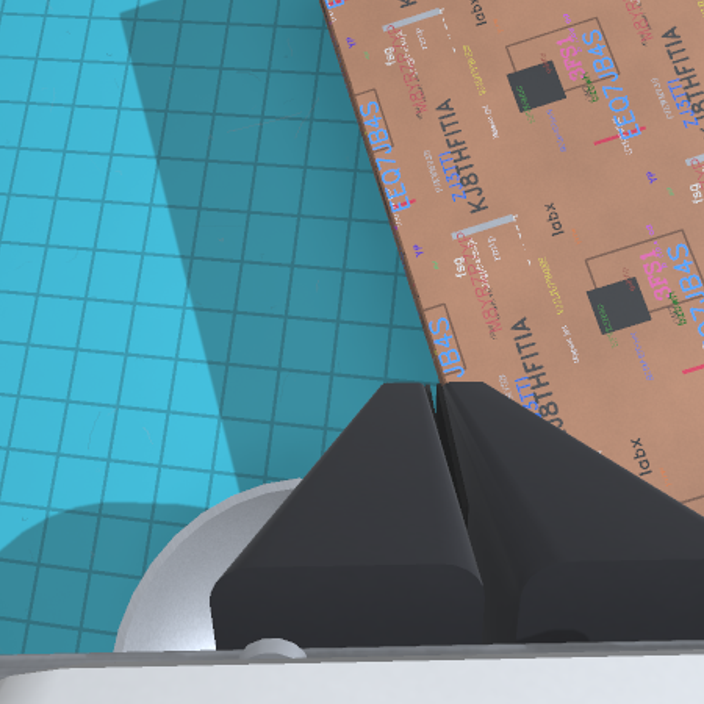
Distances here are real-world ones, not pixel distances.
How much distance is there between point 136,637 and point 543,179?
20.3cm

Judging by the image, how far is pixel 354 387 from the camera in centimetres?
26.4

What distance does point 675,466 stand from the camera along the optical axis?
0.20 metres

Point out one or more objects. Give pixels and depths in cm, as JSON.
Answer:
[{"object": "box", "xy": [596, 168], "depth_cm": 21.9}]

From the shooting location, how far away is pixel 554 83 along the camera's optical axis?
22.4cm

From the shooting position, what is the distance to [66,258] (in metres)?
0.29

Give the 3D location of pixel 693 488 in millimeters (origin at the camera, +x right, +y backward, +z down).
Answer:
(105, -201, 42)

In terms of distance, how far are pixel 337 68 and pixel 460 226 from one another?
0.11 m

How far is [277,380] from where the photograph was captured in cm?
26.9

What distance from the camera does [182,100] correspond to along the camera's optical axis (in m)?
0.29

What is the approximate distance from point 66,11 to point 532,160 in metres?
0.23

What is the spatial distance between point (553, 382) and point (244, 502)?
0.11 meters

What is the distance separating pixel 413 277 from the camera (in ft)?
0.73

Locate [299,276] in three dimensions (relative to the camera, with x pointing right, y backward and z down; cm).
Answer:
(-2.1, -27.4, -3.1)

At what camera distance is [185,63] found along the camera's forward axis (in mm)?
293
